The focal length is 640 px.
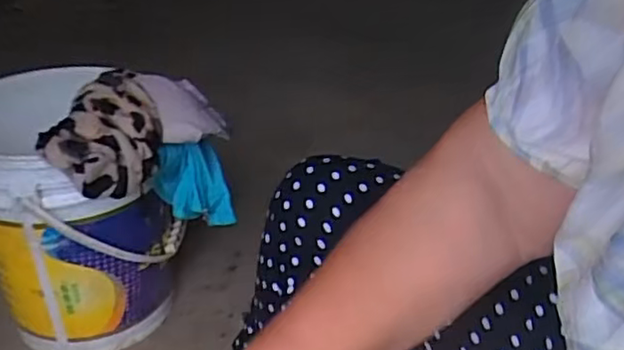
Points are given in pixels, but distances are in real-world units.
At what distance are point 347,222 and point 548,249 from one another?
0.182m

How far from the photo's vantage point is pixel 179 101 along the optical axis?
0.826 metres

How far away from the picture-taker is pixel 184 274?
113.1cm

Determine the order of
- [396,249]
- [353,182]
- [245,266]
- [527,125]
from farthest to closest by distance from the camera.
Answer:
[245,266] → [353,182] → [396,249] → [527,125]

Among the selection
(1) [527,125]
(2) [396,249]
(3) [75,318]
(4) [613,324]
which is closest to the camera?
(4) [613,324]

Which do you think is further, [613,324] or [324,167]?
[324,167]

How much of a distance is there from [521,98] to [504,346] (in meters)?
0.225

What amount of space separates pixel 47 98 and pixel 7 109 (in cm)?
6.0

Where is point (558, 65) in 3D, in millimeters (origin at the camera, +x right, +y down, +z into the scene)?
(117, -52, 307)

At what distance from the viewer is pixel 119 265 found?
90.8 cm

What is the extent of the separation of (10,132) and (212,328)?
17.08 inches

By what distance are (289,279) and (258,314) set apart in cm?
9.2

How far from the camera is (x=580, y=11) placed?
0.257m

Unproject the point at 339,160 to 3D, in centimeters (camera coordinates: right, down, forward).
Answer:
(2.4, -1.3, 57.6)

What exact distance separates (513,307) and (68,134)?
0.532 metres

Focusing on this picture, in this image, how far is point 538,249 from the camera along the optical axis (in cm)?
39.4

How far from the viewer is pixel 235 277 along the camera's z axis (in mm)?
1148

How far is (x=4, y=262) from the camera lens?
2.936 ft

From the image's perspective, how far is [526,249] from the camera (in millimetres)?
389

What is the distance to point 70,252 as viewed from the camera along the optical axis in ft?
2.840

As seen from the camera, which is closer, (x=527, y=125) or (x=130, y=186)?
(x=527, y=125)

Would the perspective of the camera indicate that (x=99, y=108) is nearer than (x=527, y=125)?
No

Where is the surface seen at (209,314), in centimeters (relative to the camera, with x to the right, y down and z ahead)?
(-16.8, 22.9, 105.4)
